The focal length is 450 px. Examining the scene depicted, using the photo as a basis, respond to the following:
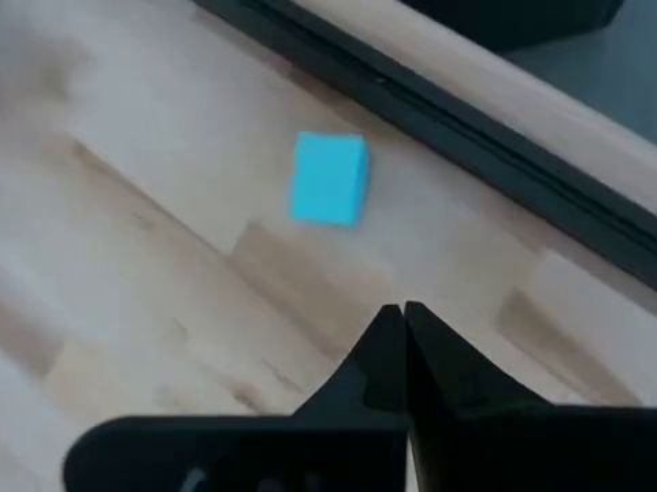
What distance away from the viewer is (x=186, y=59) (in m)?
0.23

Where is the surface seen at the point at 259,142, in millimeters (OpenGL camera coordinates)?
(-34, 51, -221)

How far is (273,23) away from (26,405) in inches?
9.92

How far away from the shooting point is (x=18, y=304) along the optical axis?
0.27 metres

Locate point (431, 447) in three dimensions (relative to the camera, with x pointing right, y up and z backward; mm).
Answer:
(18, -34, -74)

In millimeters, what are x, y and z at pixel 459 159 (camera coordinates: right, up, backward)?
(54, 36, -182)

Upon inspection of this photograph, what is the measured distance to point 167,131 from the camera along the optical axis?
0.778 ft

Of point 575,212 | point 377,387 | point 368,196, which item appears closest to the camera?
point 377,387

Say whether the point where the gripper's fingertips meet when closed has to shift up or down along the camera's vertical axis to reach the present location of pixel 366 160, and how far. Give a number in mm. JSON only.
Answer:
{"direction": "up", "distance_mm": 58}

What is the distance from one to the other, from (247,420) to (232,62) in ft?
0.73

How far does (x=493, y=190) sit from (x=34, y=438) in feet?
0.94

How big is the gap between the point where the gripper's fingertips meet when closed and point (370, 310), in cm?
9.6

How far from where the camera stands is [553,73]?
90.5 cm

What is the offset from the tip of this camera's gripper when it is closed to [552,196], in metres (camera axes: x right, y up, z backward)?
(0.070, 0.039, -0.060)

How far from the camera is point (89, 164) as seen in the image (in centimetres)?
25.3

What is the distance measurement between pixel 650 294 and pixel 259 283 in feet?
0.56

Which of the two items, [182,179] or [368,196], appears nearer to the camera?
[368,196]

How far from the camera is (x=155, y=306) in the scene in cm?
23.9

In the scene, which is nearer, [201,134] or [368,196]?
[368,196]

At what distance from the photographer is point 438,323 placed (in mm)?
92

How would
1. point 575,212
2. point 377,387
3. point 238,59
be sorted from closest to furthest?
point 377,387
point 575,212
point 238,59

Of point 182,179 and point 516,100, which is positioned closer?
point 516,100

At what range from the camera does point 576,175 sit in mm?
164

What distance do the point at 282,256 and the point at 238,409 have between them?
0.08m

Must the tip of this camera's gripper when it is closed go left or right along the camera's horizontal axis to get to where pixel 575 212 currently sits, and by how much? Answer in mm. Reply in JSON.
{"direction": "right", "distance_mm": 78}

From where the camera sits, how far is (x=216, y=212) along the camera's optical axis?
0.23 metres

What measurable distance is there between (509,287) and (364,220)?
2.75 inches
